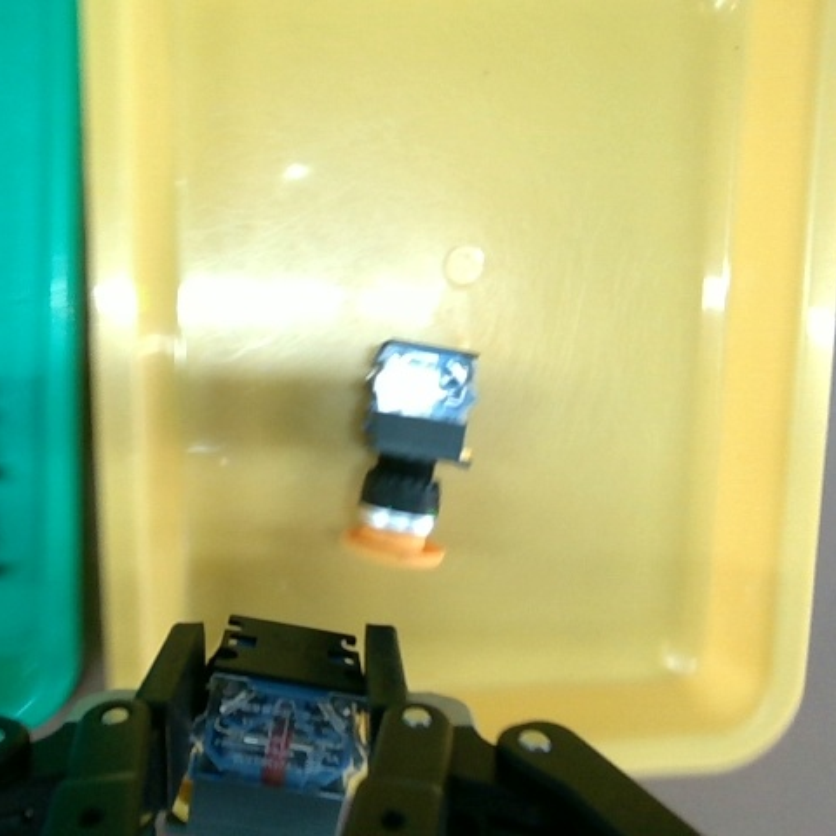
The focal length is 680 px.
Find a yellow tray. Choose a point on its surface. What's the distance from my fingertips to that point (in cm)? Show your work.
Where the fingertips would meet: pixel (287, 666), depth: about 16.4 cm
Yellow tray: pixel (634, 155), depth: about 26.0 cm
Ahead = object depth - fingertip depth = 26.0 - 16.4 = 9.6 cm
Right of the fingertips: about 12.8 cm
Down from the fingertips: about -16.3 cm
Straight-line distance = sqrt(ahead^2 + right^2 + down^2) = sqrt(9.6^2 + 12.8^2 + (-16.3)^2) = 22.8 cm
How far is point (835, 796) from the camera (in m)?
0.30
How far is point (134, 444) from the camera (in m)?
0.23
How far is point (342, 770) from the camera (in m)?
0.13
